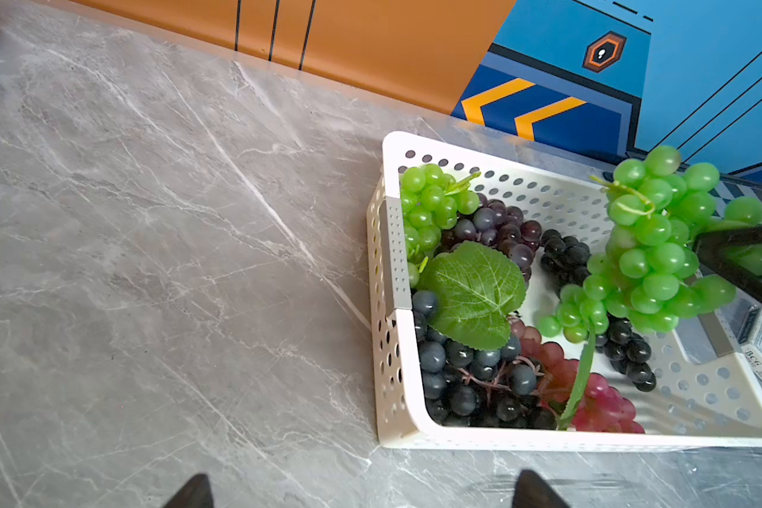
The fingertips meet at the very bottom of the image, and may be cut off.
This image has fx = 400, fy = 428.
how far from the white basket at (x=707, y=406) are the gripper tips right now
1) 5 in 2) 14 in 3) 9 in

2) 14 in

distance from fingertips to the green leaf at (x=475, y=281)?
1) 4 in 2) 8 in 3) 2 in

2) 8 in

